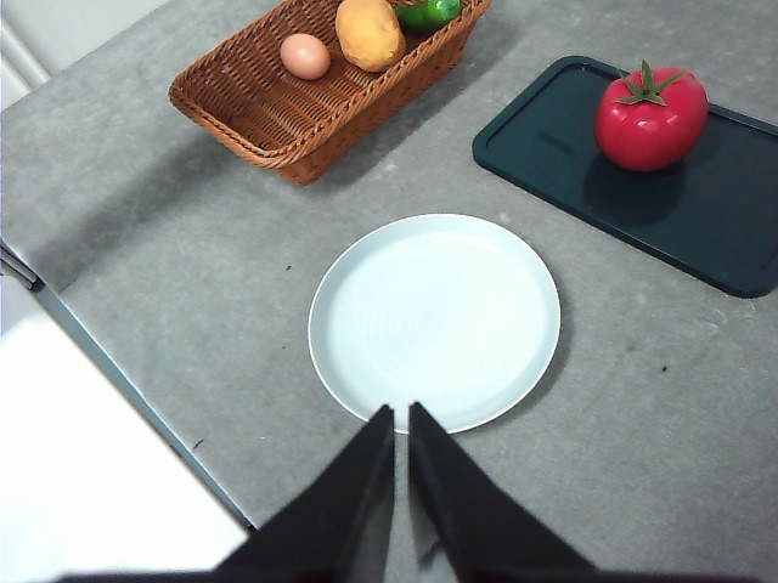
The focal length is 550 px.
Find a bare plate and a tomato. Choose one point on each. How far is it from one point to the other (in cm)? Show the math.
Bare plate: pixel (433, 318), depth ≈ 41.7 cm
Tomato: pixel (650, 115), depth ≈ 40.2 cm
Offset across the image ≈ 21.7 cm
Depth offset = 41.7 - 40.2 = 1.5 cm
Straight-line distance = √(offset across the image² + depth offset²) = √(21.7² + 1.5²) = 21.8 cm
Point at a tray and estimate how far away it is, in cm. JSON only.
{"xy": [682, 196], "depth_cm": 43.2}
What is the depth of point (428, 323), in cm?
41.5
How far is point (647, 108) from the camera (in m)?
0.404
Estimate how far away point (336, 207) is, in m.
0.501
